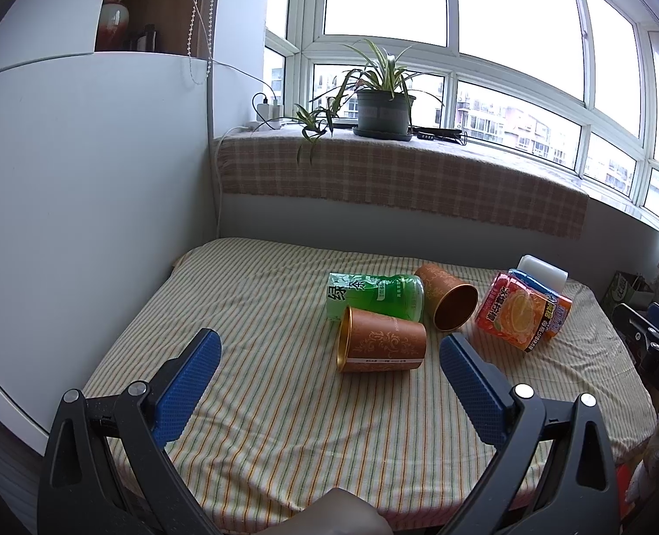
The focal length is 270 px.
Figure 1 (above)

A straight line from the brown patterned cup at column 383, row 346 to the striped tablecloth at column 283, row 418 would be 0.121 m long.
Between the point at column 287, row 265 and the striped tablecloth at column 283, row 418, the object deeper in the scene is the point at column 287, row 265.
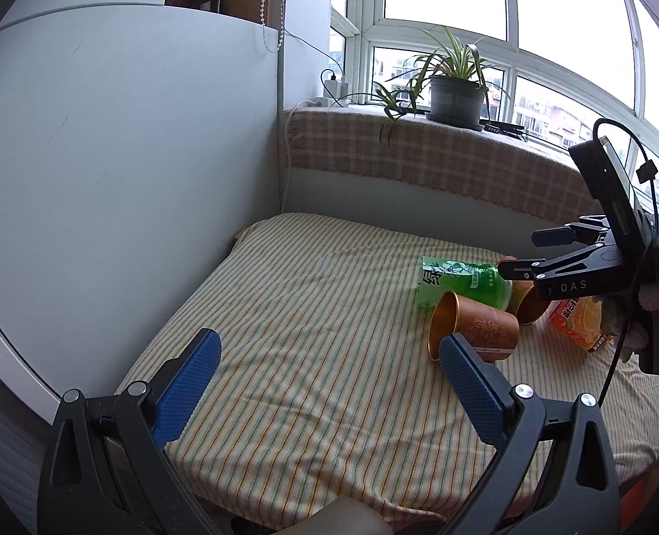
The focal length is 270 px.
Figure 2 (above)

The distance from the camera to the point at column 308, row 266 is 0.383 m.
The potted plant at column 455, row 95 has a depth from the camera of 0.463 m.
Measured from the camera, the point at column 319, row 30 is 0.526 m away.
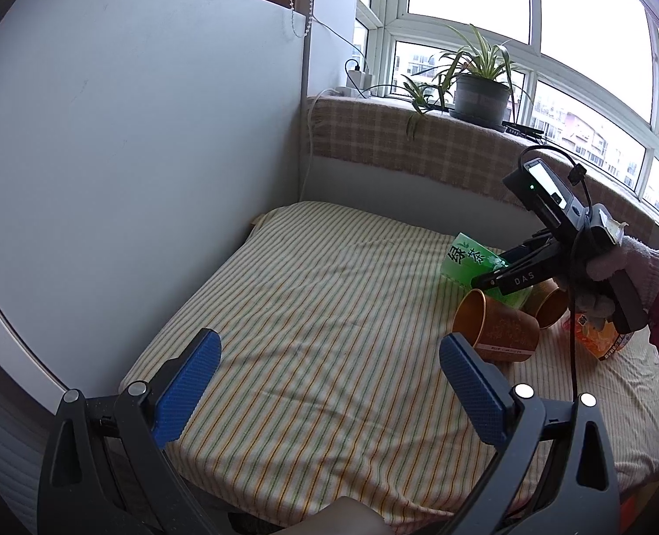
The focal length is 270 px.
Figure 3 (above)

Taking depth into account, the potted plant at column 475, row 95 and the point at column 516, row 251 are 0.409 m apart.
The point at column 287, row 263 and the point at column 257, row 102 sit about 0.283 m from each other.
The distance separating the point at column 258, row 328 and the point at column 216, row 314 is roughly 0.053 m.
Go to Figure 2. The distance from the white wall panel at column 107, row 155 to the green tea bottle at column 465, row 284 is 0.435 m.
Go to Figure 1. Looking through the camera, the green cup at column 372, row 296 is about 0.318 m away.
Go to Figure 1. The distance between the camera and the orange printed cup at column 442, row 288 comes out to 0.320 m.
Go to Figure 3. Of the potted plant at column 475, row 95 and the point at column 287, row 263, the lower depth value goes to the point at column 287, row 263.
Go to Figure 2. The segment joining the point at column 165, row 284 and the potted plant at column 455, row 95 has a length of 0.679 m.
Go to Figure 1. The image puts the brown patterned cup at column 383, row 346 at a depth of 0.249 m.
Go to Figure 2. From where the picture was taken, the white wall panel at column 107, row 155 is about 0.204 m away.
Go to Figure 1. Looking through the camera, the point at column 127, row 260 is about 0.363 m away.
